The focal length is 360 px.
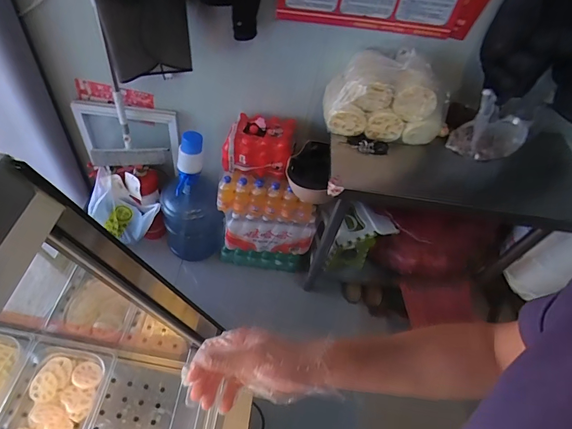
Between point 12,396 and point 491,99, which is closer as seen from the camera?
point 12,396

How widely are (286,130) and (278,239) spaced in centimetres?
48.7

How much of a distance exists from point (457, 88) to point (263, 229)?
2.879 ft

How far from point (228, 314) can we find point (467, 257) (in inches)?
43.59

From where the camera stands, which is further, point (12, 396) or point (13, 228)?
point (12, 396)

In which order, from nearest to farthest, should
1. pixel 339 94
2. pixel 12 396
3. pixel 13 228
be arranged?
pixel 13 228 → pixel 12 396 → pixel 339 94

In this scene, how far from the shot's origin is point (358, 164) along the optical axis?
1.302 meters

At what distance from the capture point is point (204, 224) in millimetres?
1595

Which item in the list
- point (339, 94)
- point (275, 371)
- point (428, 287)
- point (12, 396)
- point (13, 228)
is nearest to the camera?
point (13, 228)

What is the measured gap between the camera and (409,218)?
4.955 ft

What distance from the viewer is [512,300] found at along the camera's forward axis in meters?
1.646

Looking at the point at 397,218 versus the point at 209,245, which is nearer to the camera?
the point at 397,218

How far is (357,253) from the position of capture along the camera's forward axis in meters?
1.614

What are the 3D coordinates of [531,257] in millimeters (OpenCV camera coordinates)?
(963, 170, 1545)

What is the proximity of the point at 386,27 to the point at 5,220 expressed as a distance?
1.316m

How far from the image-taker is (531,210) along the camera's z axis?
1.285 meters

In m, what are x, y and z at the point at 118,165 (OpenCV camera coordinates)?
(-0.714, -0.207, 1.477)

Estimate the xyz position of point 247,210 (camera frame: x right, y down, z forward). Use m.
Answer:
(-0.163, -0.018, 1.467)

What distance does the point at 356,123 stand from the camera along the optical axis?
47.34 inches

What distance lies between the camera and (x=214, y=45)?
1158mm

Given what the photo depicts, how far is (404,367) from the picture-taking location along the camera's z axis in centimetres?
45.6

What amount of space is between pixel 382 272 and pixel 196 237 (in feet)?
2.789

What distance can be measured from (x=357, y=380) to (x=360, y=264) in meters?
1.224
